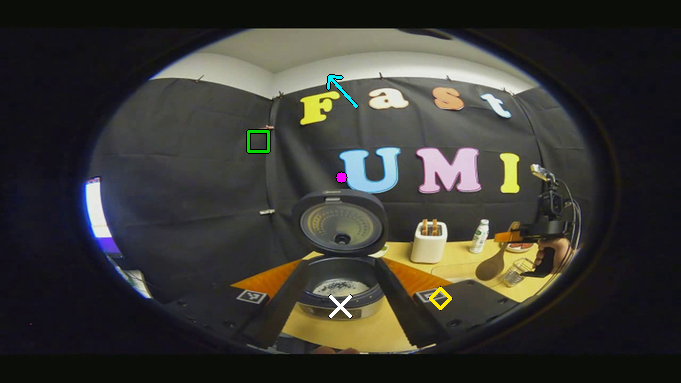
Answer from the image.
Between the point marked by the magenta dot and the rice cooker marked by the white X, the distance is 30.0 in.
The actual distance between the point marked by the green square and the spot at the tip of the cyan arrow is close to 28.5 in.
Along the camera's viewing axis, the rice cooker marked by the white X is 10.6 in out.
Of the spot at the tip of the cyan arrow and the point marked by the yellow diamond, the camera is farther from the spot at the tip of the cyan arrow.
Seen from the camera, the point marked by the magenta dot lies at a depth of 37.1 in.
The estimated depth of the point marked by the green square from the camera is 40.2 in.
